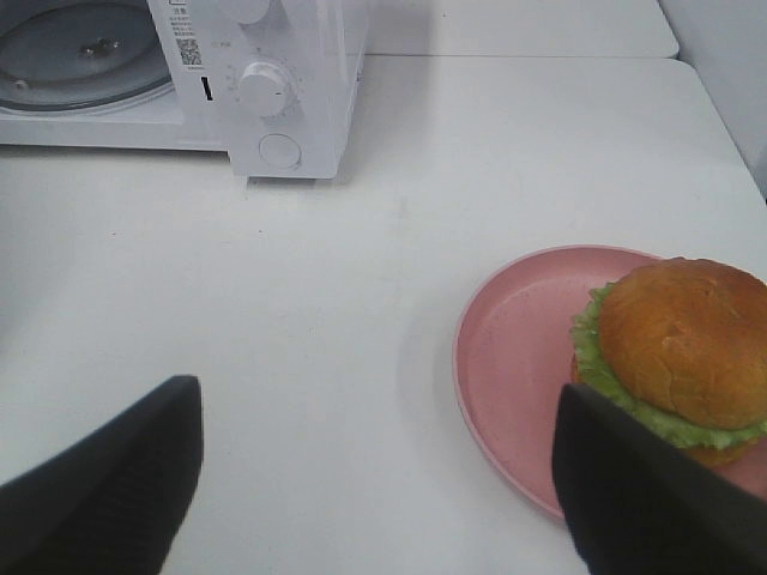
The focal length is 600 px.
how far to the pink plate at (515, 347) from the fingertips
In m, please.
That's about 0.291 meters.
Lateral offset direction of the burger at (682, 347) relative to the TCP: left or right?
Right, no doubt.
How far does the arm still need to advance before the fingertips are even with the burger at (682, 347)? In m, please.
0.130 meters more.
